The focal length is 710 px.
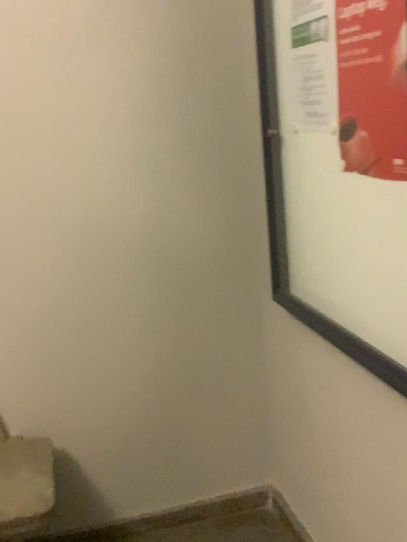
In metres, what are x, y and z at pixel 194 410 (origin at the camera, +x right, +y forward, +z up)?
(-0.03, 2.72, -0.52)

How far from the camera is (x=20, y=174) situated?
7.85ft

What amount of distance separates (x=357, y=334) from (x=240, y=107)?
39.7 inches

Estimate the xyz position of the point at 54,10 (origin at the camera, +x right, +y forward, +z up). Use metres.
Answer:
(-0.50, 2.30, 0.86)

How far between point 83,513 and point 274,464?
0.73 m

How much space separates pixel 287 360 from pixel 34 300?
90cm

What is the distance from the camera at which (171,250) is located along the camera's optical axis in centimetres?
257

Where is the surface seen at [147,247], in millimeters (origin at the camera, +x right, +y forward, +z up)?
(-199, 2548, 84)

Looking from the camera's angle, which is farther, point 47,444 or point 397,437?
point 47,444

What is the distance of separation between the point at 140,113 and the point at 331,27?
0.87m

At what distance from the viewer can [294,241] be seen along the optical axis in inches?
89.4

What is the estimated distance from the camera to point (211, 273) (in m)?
2.62

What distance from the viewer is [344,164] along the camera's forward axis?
5.98ft

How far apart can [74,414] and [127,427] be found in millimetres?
202

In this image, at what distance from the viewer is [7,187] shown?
2.39m

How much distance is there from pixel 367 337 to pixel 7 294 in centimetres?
126

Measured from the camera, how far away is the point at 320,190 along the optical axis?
2.00m

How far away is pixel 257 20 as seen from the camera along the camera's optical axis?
221 centimetres

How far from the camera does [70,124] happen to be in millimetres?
2395
